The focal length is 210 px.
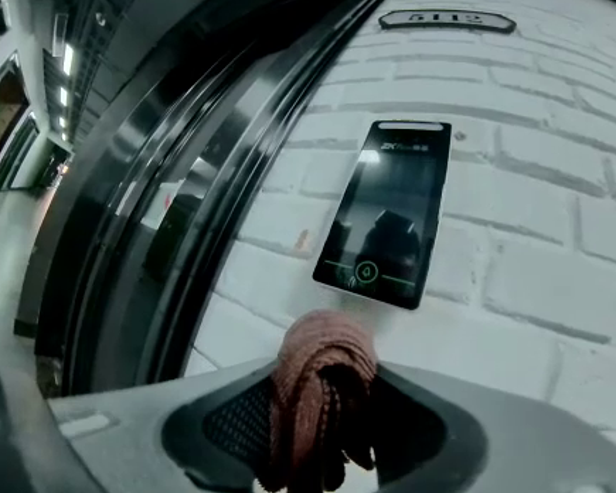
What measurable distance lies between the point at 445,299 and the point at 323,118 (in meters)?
0.24

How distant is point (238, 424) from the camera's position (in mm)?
63

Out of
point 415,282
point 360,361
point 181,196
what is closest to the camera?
point 360,361

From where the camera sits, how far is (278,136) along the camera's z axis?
0.25 meters

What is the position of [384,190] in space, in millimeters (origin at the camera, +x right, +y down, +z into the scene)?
(55, -41, 146)

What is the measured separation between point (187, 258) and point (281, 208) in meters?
0.11

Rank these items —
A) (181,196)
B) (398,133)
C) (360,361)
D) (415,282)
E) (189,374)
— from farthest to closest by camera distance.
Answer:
(181,196) > (189,374) > (398,133) > (415,282) > (360,361)

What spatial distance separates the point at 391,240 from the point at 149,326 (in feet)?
0.78

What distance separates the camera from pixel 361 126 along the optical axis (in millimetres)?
216

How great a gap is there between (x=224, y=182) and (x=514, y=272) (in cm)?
27.2

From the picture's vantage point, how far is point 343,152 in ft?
0.70

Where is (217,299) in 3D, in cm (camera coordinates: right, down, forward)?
(-9.5, 5.5, 21.2)

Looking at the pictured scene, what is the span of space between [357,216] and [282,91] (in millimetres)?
221

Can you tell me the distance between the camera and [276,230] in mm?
210

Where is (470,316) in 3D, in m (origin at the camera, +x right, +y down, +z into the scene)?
(0.107, 0.047, 0.115)

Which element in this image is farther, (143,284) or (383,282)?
(143,284)

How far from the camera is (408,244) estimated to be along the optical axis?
0.406ft

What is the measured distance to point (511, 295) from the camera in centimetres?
10.6

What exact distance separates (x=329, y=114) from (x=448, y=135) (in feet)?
0.52

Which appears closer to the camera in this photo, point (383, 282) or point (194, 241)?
point (383, 282)

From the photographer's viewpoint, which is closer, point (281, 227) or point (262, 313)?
point (262, 313)

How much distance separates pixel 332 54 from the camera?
0.950 ft

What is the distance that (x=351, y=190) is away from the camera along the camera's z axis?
15.8 cm
